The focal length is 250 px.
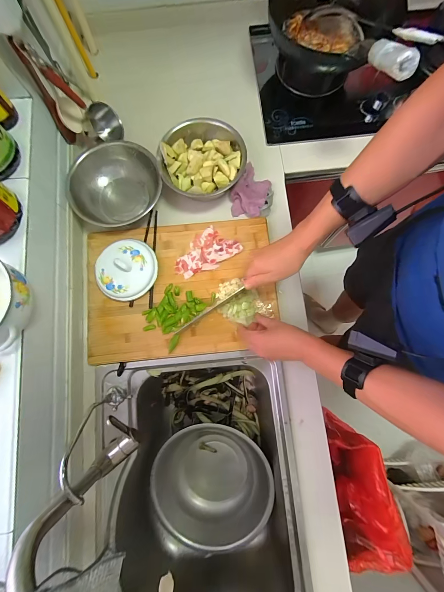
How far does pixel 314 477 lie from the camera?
0.563 m

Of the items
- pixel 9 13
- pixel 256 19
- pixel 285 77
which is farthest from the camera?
pixel 256 19

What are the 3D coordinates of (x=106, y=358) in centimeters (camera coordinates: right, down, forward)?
(-26.7, 14.5, 58.4)

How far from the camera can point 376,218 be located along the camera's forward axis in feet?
1.273

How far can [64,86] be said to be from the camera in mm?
559

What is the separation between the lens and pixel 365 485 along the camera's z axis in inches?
25.45

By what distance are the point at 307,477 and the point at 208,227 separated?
2.042ft

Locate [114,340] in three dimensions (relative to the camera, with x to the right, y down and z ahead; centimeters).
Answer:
(-24.9, 10.4, 58.7)

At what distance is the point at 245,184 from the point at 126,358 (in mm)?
525

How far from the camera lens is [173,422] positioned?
2.459ft

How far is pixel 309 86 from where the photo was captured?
0.730 metres

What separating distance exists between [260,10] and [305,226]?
856mm

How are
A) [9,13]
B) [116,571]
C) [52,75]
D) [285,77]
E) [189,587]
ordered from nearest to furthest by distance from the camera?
[116,571], [9,13], [52,75], [189,587], [285,77]

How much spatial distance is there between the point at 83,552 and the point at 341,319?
1.080 m

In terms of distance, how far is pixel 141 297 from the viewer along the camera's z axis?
60.9 centimetres

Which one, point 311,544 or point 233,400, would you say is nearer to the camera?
point 311,544

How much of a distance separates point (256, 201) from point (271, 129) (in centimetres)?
24.5

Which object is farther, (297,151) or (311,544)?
(297,151)

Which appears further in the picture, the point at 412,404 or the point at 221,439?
the point at 221,439

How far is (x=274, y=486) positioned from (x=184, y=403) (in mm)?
315

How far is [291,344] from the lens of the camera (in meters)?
0.471

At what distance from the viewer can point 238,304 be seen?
585 mm

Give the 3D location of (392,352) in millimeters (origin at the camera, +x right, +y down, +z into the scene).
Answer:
(244, 80, 362)
